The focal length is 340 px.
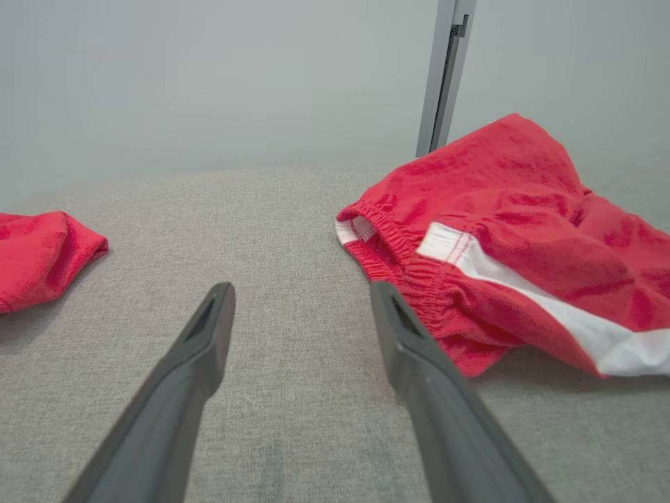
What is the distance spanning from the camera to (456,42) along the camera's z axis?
63.6 cm

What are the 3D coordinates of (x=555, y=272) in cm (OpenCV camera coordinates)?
(10.0, 1.0, 15.9)

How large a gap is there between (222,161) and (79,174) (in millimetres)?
293

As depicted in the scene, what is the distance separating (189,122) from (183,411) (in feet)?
2.228

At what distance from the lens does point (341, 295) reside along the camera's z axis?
0.221m

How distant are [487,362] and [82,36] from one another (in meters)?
0.733

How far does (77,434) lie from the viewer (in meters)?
0.149

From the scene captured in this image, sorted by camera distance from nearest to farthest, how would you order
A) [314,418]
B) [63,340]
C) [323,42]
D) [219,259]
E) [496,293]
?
1. [496,293]
2. [314,418]
3. [63,340]
4. [219,259]
5. [323,42]

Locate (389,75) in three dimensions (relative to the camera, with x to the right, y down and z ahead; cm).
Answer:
(9.8, -32.2, 64.4)

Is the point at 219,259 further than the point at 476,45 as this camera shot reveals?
No

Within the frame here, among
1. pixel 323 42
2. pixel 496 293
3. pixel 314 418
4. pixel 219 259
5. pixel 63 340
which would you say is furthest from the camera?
pixel 323 42

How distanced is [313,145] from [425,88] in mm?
236

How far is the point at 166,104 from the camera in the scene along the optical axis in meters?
0.611

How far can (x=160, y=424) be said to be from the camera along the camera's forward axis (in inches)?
2.35

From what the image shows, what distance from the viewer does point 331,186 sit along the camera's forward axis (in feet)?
1.175

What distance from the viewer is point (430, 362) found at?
75mm

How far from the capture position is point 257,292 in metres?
0.222

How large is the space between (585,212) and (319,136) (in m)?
0.525

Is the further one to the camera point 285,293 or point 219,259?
point 219,259

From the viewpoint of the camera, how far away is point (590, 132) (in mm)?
757

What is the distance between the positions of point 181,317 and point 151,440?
0.529 ft

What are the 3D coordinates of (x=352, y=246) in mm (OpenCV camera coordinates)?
(13, -4, 252)

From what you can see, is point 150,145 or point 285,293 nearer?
point 285,293
